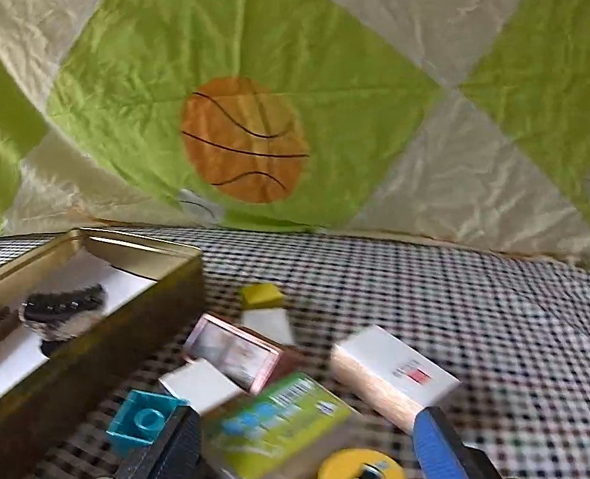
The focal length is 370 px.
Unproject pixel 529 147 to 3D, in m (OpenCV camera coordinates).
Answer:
(0.289, -0.131, 0.390)

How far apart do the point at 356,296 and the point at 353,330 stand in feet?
0.19

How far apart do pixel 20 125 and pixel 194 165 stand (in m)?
0.33

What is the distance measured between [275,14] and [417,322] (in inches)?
14.44

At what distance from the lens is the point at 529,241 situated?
42.9 cm

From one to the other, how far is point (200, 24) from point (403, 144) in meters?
0.28

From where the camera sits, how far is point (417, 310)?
1.059ft

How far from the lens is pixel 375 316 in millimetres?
312

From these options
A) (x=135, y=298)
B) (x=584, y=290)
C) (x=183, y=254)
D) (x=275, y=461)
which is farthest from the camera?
(x=584, y=290)

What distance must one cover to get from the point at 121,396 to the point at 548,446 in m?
0.29

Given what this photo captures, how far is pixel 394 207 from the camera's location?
0.45 metres

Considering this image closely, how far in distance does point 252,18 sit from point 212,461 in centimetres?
43.1

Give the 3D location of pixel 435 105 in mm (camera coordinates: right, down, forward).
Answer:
(160, -164, 393)

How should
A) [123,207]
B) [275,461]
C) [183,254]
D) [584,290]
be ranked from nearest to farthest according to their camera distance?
[275,461], [183,254], [584,290], [123,207]

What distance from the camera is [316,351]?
26.6cm

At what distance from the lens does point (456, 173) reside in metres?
0.42

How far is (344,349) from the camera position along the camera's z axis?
22.9cm

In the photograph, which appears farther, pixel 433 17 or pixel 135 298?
pixel 433 17

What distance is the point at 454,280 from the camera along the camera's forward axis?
14.93 inches

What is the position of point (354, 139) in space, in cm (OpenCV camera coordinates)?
(6.7, -11.8, 41.8)

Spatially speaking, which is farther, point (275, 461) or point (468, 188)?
point (468, 188)

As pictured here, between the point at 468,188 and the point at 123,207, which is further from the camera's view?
the point at 123,207

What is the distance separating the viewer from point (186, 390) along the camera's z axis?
0.18 meters
